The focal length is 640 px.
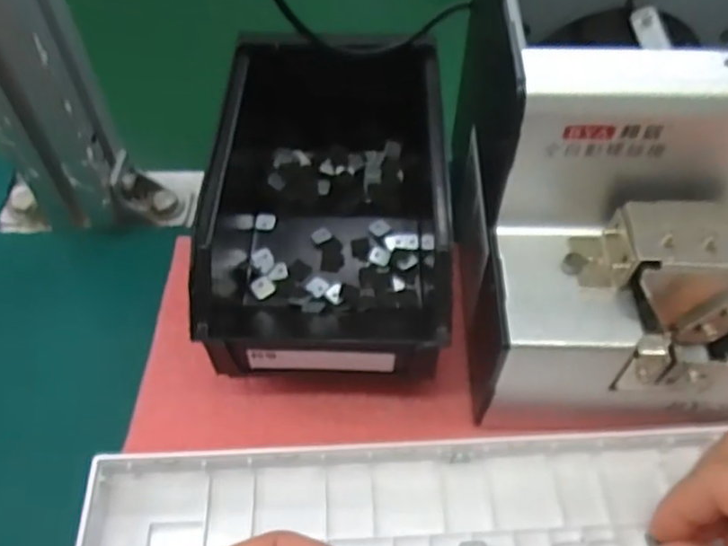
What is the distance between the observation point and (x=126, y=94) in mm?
486

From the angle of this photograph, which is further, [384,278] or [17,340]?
[17,340]

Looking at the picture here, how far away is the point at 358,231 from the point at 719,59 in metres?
0.187

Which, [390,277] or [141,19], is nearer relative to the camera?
[390,277]

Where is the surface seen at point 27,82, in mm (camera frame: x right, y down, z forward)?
(-146, -83, 278)

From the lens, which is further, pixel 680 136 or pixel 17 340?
pixel 17 340

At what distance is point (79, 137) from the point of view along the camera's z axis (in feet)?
0.996

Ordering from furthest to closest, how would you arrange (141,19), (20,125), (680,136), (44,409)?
(141,19)
(44,409)
(20,125)
(680,136)

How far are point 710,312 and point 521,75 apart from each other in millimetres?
107

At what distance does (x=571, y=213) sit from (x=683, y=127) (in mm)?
55

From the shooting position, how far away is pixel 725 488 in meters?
0.217

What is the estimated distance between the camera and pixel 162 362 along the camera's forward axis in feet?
0.983

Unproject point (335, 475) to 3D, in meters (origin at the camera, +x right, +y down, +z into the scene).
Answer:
(-0.012, 0.085, 0.269)

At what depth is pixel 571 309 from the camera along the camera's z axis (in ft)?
0.770

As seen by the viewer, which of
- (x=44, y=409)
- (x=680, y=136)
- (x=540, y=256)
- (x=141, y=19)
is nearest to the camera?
(x=680, y=136)

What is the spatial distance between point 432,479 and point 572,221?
0.400ft

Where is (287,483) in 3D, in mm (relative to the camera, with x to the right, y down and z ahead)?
(-32, 88, 267)

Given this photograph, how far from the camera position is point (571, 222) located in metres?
0.260

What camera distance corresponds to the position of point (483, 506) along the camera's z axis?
261mm

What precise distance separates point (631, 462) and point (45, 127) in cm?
30.3

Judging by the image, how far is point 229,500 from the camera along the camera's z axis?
262mm

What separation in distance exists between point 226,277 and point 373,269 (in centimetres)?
7.5

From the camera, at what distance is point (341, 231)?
348 millimetres
